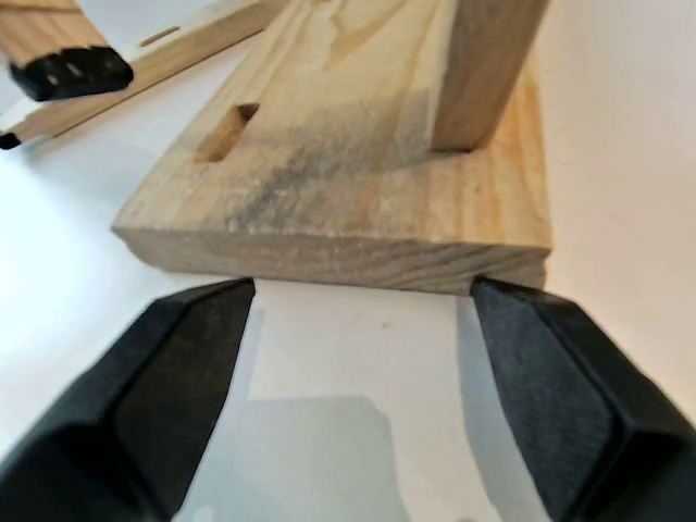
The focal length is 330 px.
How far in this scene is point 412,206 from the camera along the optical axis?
3.81 inches

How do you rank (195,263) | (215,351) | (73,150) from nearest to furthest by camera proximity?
(215,351), (195,263), (73,150)

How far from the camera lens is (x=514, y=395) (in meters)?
0.07

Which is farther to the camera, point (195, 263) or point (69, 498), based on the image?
point (195, 263)

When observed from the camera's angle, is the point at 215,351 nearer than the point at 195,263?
Yes

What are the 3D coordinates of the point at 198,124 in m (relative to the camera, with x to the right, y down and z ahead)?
(-0.074, -0.073, 0.158)

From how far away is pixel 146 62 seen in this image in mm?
233

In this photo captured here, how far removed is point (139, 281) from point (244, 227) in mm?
67

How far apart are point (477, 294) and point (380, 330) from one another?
32 millimetres

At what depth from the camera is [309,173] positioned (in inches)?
4.50

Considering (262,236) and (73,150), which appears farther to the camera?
(73,150)

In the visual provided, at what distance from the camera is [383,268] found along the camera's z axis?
10.4cm

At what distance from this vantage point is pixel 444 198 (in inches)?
3.79

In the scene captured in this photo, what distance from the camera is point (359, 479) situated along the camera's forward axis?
8.5cm

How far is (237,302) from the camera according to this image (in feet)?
0.28

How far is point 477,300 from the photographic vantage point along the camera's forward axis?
0.09 m

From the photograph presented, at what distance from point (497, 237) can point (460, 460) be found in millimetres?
57

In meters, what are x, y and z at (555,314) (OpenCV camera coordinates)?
(0.039, 0.007, 0.064)

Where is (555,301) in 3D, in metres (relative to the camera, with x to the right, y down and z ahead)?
(0.041, 0.005, 0.068)

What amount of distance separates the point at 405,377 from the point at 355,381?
0.58 inches

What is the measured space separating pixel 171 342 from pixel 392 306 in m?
0.07

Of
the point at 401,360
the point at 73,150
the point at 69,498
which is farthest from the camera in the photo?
the point at 73,150

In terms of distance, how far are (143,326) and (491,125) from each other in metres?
0.10
